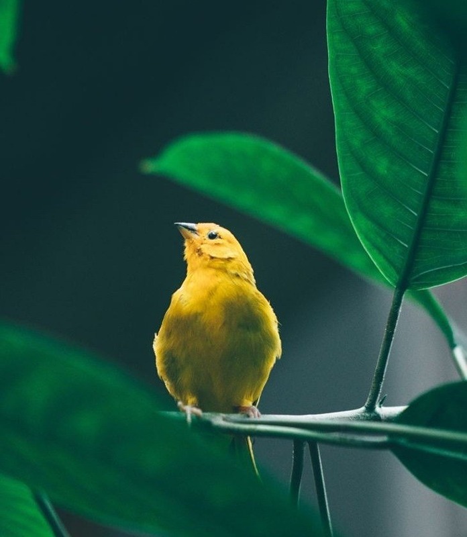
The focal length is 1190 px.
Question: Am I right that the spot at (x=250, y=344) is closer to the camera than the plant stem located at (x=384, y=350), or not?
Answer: No

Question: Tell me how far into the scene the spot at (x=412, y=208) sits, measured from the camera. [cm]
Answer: About 48.6 cm

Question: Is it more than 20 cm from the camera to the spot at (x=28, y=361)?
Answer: Yes

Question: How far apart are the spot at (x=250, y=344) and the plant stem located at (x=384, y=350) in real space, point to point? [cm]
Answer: About 24.1 cm

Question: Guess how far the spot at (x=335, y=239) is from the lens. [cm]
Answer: About 58.6 cm

